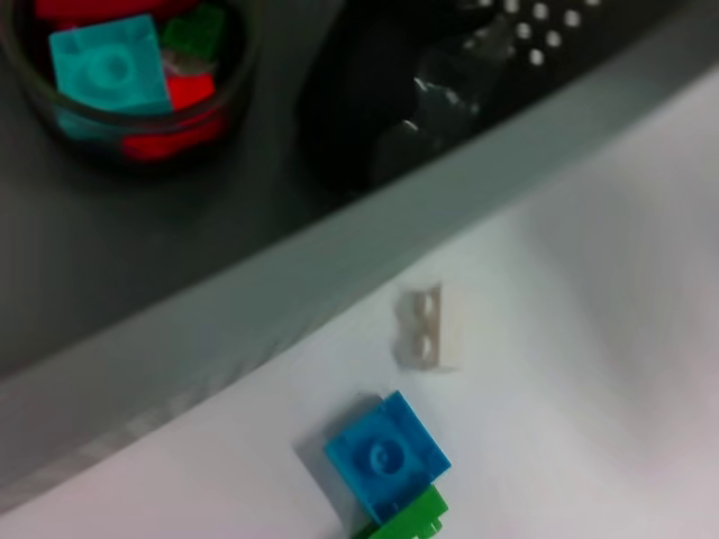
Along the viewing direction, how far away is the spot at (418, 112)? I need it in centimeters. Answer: 20.0 centimeters
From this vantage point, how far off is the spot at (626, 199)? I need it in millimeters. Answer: 290 millimeters
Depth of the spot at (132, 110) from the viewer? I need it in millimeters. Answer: 205 millimeters
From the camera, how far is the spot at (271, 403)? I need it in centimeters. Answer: 23.5 centimeters
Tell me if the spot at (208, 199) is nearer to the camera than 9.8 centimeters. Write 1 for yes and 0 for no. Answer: 0
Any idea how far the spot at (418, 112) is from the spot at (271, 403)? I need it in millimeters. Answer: 109 millimeters
